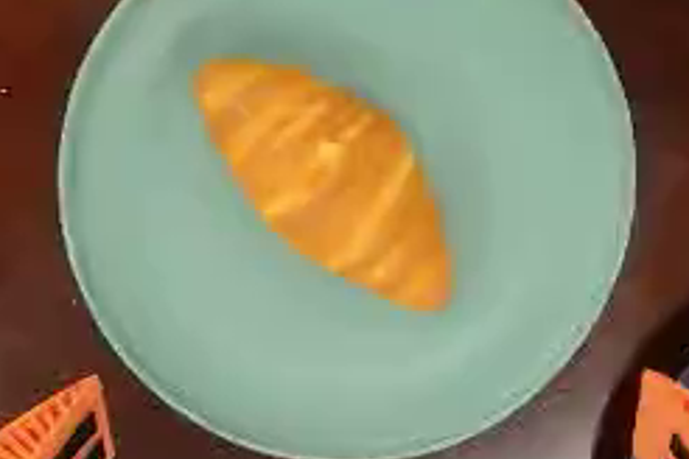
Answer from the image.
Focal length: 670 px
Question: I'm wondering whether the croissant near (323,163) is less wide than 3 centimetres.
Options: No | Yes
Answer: No

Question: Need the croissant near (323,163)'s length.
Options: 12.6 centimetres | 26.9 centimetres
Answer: 12.6 centimetres

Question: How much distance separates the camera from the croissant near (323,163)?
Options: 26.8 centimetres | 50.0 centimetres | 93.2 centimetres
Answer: 26.8 centimetres

